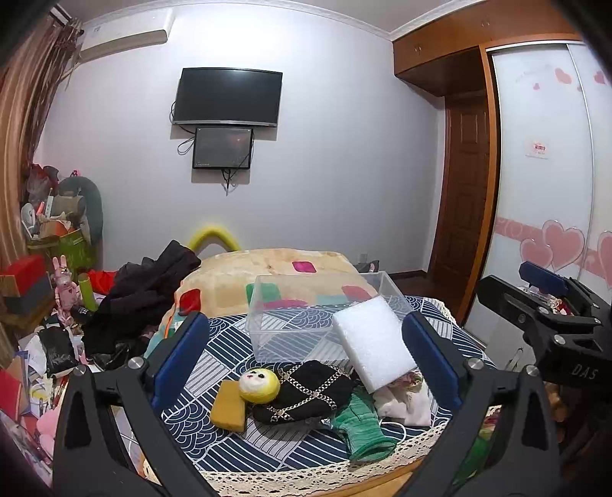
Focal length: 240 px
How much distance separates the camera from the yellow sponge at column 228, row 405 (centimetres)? 22 cm.
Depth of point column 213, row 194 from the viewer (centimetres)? 151 cm.
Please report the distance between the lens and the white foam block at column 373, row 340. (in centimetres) 26 cm.
